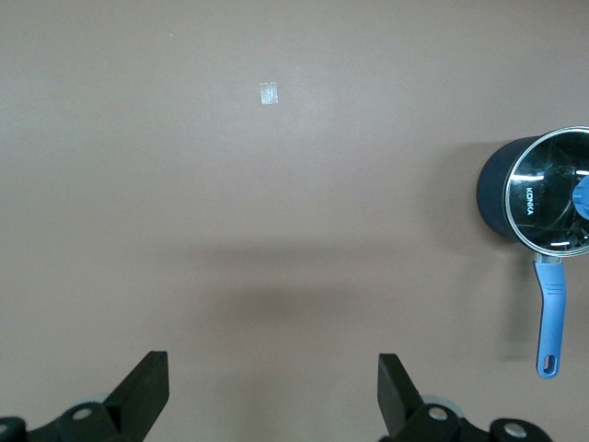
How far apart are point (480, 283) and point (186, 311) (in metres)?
0.47

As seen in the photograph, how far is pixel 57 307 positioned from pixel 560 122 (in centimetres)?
83.4

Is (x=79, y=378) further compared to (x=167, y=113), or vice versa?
(x=79, y=378)

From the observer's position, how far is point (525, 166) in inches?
18.25

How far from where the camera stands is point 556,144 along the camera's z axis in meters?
0.46

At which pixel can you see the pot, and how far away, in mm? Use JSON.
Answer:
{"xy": [492, 197], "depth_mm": 508}

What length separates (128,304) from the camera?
57.0cm

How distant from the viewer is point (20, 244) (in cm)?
55.4

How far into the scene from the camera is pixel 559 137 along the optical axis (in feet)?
1.49

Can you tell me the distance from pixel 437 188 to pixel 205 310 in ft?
1.35

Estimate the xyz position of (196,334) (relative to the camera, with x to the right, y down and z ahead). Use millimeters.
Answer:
(-164, 178, 578)

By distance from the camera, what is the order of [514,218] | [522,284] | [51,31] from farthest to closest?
[522,284]
[51,31]
[514,218]

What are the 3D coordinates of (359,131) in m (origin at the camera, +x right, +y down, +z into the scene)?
(0.092, -0.140, 0.532)

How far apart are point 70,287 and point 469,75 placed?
2.285ft

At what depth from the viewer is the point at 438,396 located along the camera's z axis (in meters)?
0.60

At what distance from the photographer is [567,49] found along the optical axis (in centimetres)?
51.6

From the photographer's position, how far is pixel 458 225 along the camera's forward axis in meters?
0.55

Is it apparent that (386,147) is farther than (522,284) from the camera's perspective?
No
